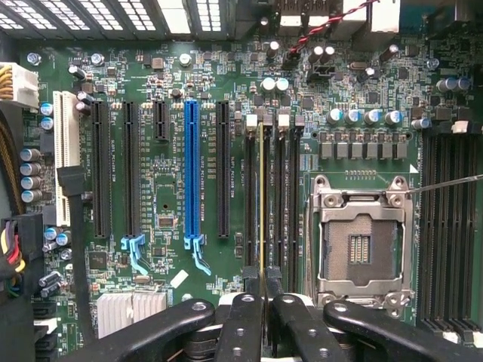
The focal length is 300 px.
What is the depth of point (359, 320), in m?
0.093
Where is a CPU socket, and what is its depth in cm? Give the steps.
Location: (363, 225)
Edges: (313, 247), (411, 246)
Size in pixels = sqrt((411 - 313)**2 + (247 - 246)**2) = 98 px
True size ~ 7.2 cm
Depth = focal length * true size / size in pixels = 300 * 7.2 / 98 = 22.0 cm
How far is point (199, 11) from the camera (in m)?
0.166
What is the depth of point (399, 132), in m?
0.209
